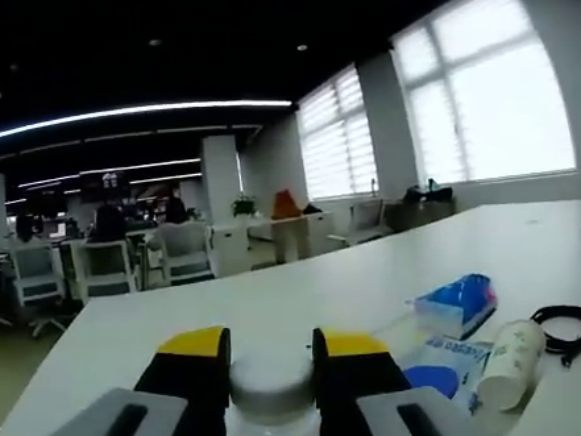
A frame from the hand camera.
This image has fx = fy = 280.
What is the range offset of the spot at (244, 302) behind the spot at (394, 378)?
62 centimeters
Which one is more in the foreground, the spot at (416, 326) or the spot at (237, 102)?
the spot at (416, 326)
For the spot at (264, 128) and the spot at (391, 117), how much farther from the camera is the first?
253 centimeters
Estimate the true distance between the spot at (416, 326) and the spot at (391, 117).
334 centimeters
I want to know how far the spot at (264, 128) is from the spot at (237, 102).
157 centimeters
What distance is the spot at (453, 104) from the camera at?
236 centimeters
